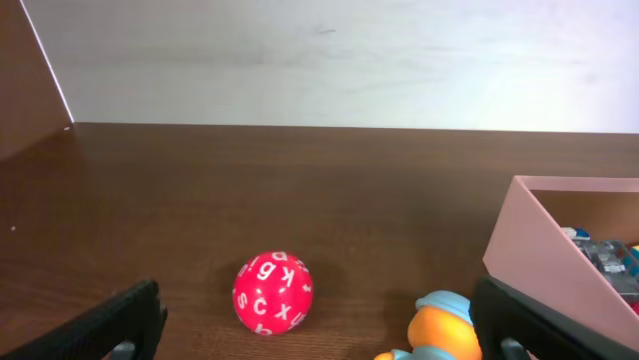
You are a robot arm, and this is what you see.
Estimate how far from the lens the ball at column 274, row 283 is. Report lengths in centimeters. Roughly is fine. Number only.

24

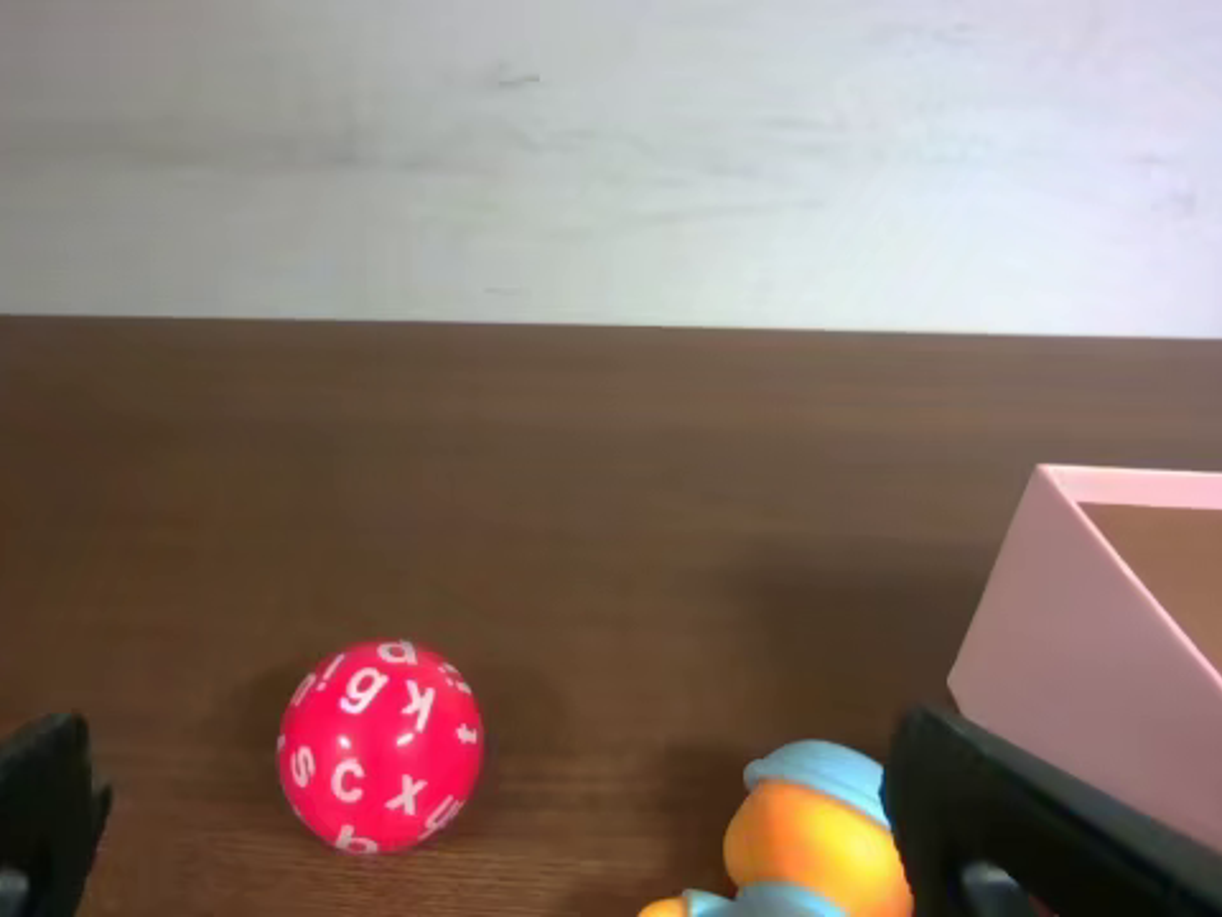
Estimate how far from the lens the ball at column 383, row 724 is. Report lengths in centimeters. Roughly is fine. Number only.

24

